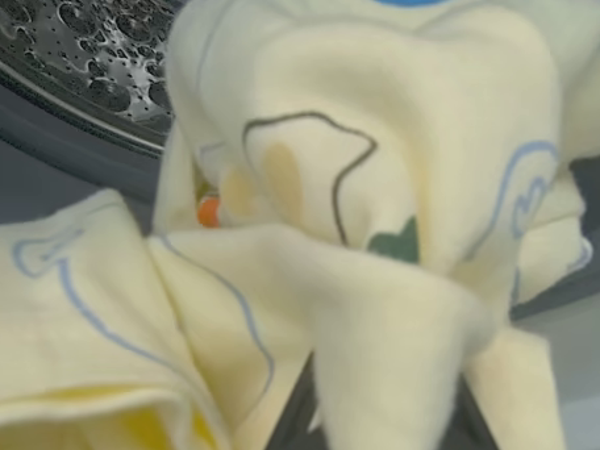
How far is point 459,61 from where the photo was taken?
0.092 metres

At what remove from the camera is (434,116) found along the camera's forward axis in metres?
0.090

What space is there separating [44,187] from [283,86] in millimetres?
172

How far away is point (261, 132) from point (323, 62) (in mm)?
13

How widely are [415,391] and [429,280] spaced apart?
14 mm

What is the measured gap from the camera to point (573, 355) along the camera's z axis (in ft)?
0.774

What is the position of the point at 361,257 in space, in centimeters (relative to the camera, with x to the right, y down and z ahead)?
(0.8, 0.4, 8.3)

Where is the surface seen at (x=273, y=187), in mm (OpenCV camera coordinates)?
(-4, -5, 97)

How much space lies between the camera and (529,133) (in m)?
0.095

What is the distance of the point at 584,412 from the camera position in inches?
9.93

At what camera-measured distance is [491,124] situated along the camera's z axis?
0.092 metres

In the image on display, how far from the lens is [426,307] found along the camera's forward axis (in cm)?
7.9

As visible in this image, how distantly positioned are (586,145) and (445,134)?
0.048 metres

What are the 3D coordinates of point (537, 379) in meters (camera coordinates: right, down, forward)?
(0.036, 0.024, 0.094)

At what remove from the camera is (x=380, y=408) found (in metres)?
0.078

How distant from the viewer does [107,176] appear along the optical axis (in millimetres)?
263
